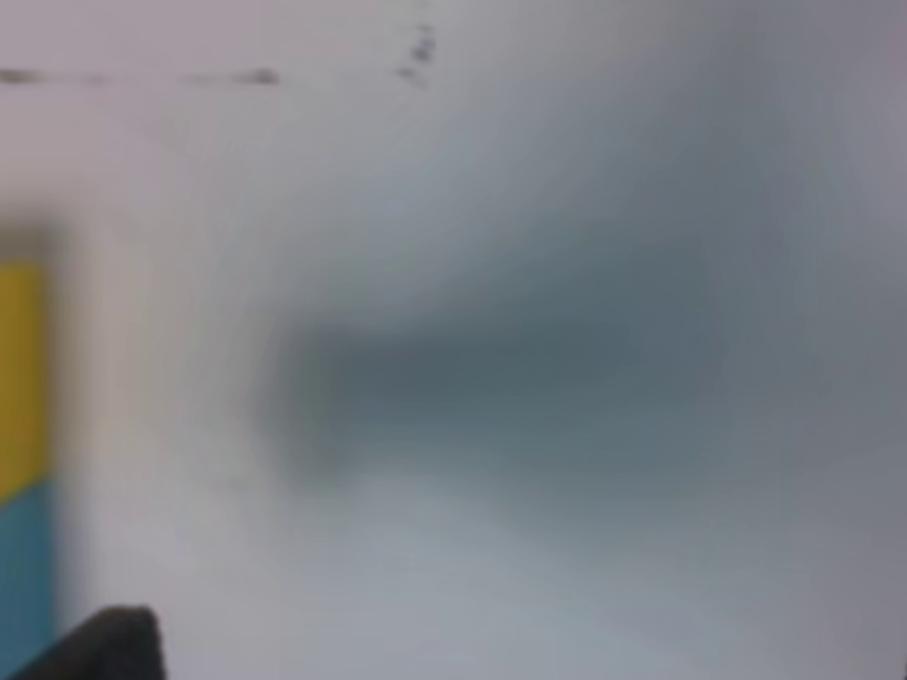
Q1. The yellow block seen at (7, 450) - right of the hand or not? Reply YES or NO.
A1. NO

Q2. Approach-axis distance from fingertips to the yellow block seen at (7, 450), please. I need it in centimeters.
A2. 7.0 cm forward.

